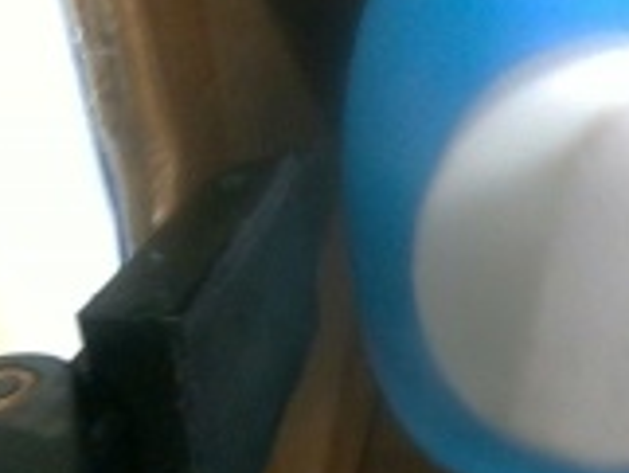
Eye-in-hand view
Question: Along the viewing direction, how far away is point (115,150) in cm? No need to be exact. Number only.
Answer: 8

Question: What's the z-distance of point (134,322) from the camera in cm? No need to be exact. Number only.
Answer: 7

Question: distance from camera to point (17,326) in cm? No need to be exact. Number only.
Answer: 32

Question: Is point (197,295) more distant from the camera than 17 cm? Yes or no?
Answer: No

